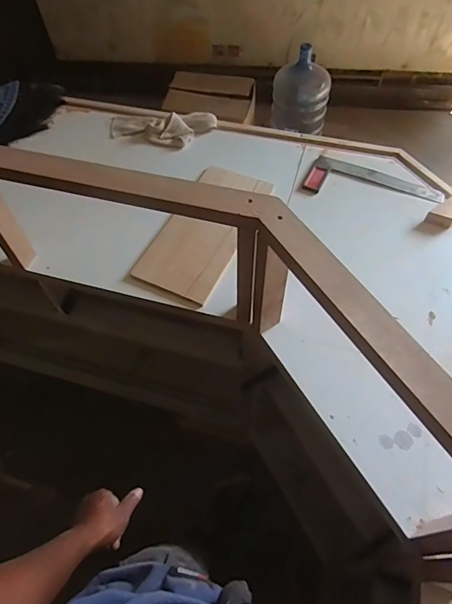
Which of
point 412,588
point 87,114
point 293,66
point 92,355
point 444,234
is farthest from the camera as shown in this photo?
point 293,66

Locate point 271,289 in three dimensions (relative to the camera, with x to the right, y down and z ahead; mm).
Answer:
(74, -21, 691)

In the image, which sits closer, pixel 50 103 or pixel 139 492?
pixel 139 492

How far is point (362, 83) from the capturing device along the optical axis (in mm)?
2511

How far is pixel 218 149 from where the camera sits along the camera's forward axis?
1.108 metres

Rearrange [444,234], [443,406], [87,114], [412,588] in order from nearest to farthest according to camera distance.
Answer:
[443,406] < [412,588] < [444,234] < [87,114]

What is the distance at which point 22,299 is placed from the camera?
1.750 meters

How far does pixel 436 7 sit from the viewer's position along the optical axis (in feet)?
7.269

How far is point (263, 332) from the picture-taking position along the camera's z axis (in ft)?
2.633

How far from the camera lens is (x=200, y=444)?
139.3cm

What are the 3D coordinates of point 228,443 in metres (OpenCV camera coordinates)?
(0.006, 0.448, 1.354)

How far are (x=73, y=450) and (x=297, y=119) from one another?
1.880 metres

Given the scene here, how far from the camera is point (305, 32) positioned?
7.645 feet

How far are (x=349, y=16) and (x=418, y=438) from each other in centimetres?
237.0

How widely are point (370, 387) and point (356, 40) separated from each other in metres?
2.315

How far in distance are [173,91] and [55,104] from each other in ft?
3.628

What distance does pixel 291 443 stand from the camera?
1291mm

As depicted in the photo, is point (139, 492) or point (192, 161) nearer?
point (139, 492)

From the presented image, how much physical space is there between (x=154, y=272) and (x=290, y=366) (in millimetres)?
339

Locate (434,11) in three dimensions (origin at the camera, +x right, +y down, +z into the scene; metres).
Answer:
(1.104, -1.535, 2.231)

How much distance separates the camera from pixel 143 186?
62.1 centimetres

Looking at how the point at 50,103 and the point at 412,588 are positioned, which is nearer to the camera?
the point at 412,588

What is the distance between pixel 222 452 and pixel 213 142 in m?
0.930
